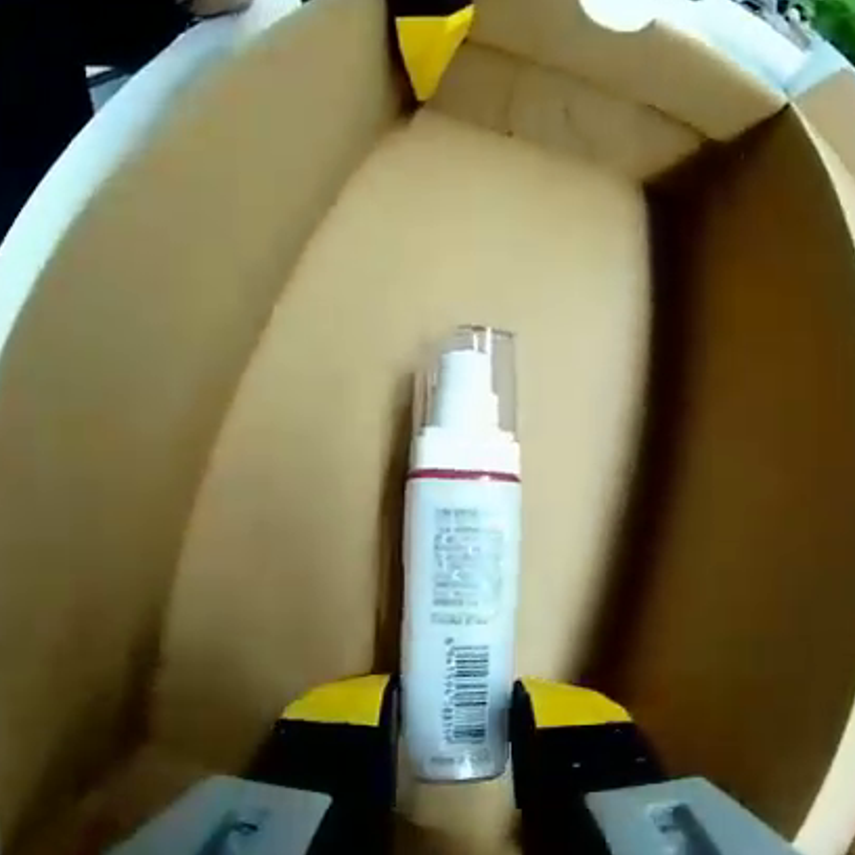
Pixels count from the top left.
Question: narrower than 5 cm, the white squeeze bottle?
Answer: yes

